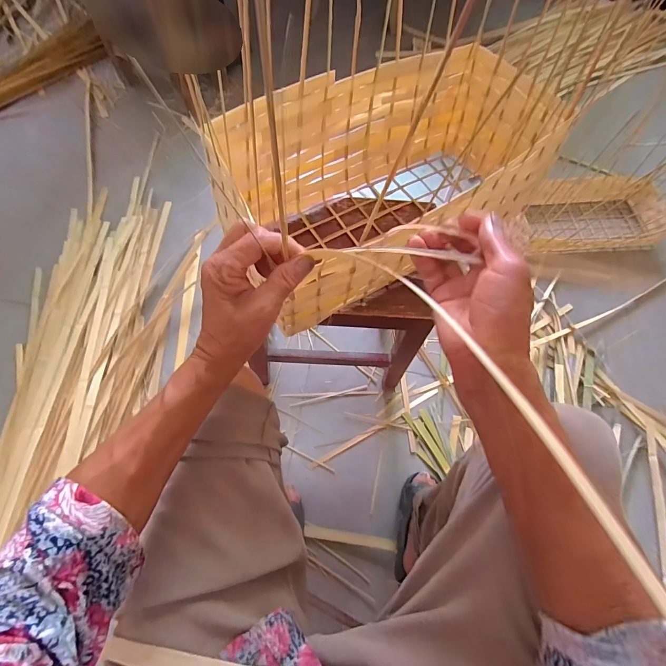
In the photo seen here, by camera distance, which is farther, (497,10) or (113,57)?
(497,10)

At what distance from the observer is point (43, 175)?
1056 millimetres

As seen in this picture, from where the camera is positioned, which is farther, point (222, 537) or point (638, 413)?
point (638, 413)

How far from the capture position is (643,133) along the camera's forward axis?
1228mm

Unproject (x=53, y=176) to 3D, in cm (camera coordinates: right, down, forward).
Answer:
(-81.2, -45.5, 105.9)

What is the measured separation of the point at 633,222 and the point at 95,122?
1.71 m

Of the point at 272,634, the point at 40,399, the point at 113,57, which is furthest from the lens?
the point at 113,57

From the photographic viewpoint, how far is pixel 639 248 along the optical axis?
106.6 cm

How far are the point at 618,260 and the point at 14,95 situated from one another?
6.374 feet

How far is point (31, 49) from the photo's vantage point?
4.202ft

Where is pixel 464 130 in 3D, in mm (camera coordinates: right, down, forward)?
(219, -337, 608)

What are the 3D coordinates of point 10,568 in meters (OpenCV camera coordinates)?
(-0.205, 0.150, 0.232)

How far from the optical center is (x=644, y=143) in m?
1.21

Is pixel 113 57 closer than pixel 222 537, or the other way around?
pixel 222 537

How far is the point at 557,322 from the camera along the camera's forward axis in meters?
0.94

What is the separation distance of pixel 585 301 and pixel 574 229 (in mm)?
204

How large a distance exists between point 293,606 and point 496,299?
0.37 m

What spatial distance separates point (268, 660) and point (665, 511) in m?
0.89

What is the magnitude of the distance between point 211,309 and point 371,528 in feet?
1.98

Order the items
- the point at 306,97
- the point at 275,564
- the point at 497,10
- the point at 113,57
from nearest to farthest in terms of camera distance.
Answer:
the point at 275,564
the point at 306,97
the point at 113,57
the point at 497,10

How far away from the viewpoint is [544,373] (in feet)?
2.95

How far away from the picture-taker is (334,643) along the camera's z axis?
0.32 m

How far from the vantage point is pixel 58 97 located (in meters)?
1.18
